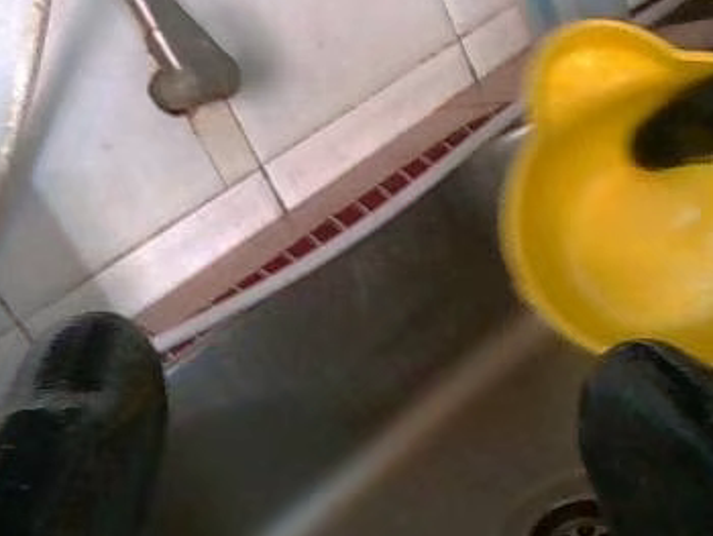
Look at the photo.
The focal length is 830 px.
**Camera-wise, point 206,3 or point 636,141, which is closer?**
Point 636,141.

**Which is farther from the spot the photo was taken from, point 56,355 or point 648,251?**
Point 648,251.

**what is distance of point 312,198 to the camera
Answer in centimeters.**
58.4 centimetres.

